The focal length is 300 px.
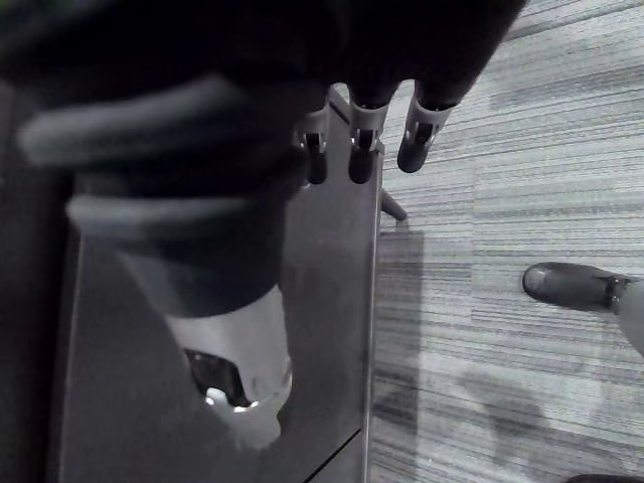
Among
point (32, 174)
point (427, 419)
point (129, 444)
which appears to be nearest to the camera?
point (32, 174)

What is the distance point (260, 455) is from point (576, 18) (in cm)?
88.0

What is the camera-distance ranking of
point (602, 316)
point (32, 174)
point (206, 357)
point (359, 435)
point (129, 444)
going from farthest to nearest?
1. point (602, 316)
2. point (359, 435)
3. point (129, 444)
4. point (32, 174)
5. point (206, 357)

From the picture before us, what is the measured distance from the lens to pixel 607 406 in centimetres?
47.3

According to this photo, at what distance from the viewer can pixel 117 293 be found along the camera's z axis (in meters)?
0.149

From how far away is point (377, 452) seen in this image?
0.679m

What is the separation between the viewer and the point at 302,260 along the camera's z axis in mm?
287

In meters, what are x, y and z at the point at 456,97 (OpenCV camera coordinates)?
(0.044, -0.048, 0.094)

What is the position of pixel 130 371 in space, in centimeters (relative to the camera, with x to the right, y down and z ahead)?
(-9.2, 6.0, 15.3)

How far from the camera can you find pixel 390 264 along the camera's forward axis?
2.378ft

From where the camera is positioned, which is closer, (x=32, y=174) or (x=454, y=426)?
(x=32, y=174)

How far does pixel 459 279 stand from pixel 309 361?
18.10 inches

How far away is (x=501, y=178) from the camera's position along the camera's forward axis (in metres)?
0.608

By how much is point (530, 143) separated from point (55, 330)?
2.436 feet

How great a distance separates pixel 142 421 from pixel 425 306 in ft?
2.001

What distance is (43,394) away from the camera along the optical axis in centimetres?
12.3

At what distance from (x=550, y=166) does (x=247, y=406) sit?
0.697 metres

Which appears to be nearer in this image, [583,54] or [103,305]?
[103,305]

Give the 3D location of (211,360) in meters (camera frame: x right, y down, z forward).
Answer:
(-0.022, 0.024, 0.067)

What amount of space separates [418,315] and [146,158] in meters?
0.695

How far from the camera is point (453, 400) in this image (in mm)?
606

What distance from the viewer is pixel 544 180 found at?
564mm

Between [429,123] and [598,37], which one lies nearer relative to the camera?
[429,123]
